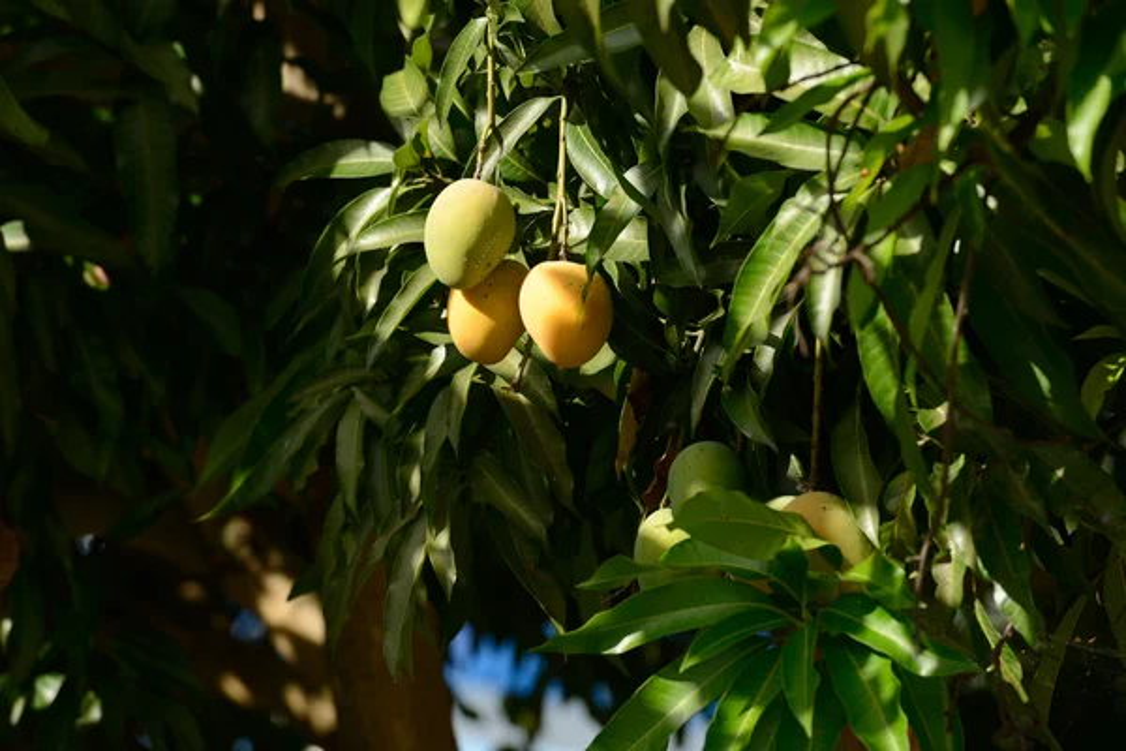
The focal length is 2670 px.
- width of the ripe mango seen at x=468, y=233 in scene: 0.08 meters.
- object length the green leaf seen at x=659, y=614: 0.19 meters.
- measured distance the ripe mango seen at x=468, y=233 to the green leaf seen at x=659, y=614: 0.40 meters.
